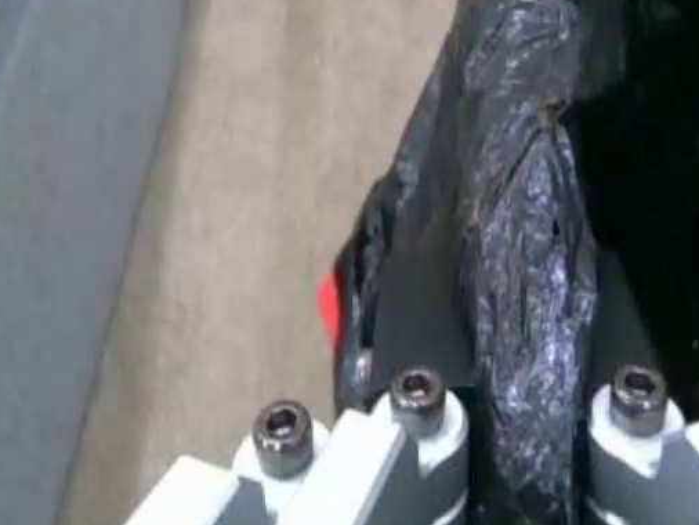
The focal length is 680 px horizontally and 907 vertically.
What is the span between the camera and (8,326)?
51.0cm

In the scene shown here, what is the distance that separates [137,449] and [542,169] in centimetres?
51.3

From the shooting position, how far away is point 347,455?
8.9 centimetres

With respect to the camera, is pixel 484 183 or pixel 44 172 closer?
pixel 484 183

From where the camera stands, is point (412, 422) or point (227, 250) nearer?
point (412, 422)

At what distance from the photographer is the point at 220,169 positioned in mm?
651

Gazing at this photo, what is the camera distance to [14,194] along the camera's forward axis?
517 mm

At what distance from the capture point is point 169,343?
0.59 metres

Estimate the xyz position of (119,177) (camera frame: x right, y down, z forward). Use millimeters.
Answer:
(-203, -58, 634)

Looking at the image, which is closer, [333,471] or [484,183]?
[333,471]

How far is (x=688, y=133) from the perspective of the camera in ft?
0.56

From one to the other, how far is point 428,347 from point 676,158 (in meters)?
0.10

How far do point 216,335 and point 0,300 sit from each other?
0.16 meters

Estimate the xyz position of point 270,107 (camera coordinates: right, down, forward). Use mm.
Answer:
(-73, -112, 659)

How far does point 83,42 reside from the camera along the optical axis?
1.941 ft

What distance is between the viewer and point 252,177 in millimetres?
633

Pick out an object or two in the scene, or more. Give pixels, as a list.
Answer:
- black bag (525,275)

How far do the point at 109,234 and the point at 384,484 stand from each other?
0.58 meters
